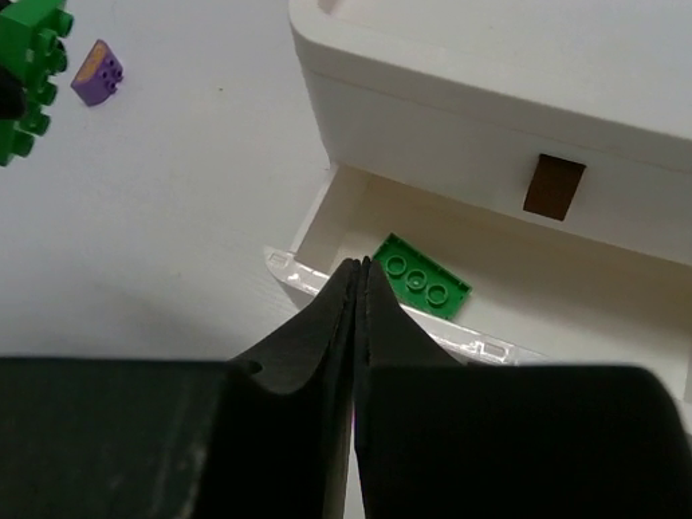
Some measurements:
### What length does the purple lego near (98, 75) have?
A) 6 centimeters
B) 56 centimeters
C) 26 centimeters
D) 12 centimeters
A

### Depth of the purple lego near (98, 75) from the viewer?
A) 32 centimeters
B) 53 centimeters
B

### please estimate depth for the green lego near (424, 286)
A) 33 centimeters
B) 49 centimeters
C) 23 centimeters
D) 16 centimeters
A

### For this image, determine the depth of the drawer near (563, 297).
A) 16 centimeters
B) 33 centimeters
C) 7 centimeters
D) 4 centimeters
B

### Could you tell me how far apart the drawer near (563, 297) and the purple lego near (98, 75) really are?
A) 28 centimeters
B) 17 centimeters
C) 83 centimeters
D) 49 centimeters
D

